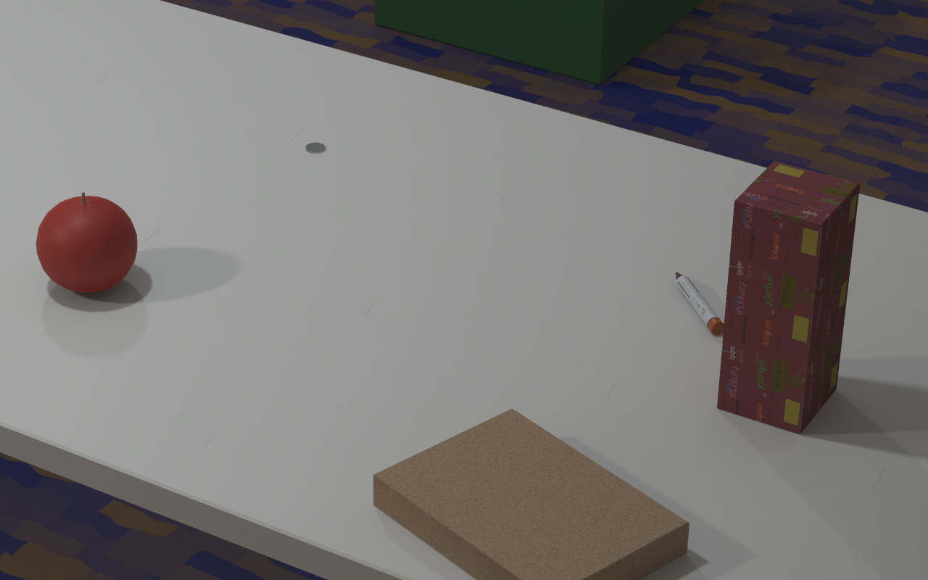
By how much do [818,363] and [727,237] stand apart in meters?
0.290

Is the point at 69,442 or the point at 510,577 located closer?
the point at 510,577

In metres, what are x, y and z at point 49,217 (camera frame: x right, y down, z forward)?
(-0.342, -0.060, 1.988)

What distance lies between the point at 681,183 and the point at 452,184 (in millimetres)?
209

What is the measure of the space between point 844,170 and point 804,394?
1.838 metres

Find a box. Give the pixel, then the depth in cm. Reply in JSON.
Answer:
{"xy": [786, 295], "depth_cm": 180.1}

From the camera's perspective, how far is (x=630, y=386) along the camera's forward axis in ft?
6.261

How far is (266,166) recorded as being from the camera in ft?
7.258

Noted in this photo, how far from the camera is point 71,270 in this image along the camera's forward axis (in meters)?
1.975

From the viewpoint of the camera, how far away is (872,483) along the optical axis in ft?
5.908

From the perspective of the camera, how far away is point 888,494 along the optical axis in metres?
1.789

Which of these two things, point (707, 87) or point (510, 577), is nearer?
point (510, 577)

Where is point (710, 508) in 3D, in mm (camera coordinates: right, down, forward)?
(181, 160, 1770)

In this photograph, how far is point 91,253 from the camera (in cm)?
197.0

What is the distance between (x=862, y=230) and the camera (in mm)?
2127

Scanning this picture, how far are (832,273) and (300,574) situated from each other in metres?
1.113

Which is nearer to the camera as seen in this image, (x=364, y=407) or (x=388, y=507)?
(x=388, y=507)

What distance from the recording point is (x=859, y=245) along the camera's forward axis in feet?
6.907
